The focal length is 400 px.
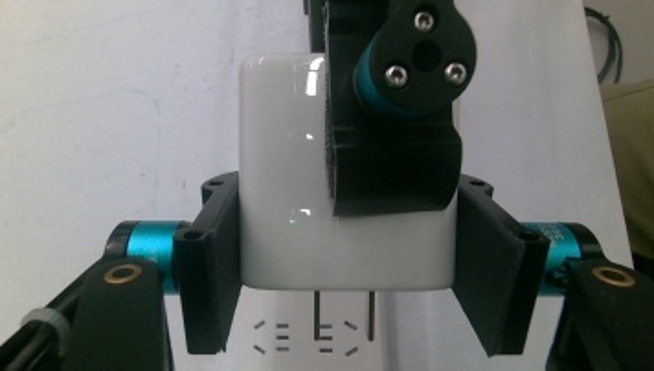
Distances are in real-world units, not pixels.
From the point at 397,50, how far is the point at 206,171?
0.819ft

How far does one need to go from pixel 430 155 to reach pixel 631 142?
31.8 centimetres

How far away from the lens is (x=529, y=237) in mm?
73

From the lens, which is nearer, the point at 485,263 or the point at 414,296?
the point at 485,263

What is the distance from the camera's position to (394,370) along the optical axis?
23.2 cm

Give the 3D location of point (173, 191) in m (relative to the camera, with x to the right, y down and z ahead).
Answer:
(-0.117, 0.005, 0.298)

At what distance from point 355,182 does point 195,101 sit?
264 mm

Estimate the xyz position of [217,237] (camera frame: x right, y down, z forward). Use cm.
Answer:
(-2.1, 1.0, 7.5)

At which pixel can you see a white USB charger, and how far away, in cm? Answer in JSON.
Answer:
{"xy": [285, 179], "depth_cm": 9.1}

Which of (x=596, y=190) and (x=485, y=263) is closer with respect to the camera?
(x=485, y=263)

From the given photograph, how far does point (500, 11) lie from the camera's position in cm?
27.3

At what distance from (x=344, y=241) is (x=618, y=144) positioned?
0.33 m

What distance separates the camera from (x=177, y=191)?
297 millimetres

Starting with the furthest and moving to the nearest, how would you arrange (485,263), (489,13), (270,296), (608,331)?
(489,13), (270,296), (485,263), (608,331)

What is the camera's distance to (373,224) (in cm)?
9.0

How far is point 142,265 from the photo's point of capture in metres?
0.07

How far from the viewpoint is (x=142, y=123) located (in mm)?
321

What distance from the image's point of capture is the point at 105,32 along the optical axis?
357 millimetres
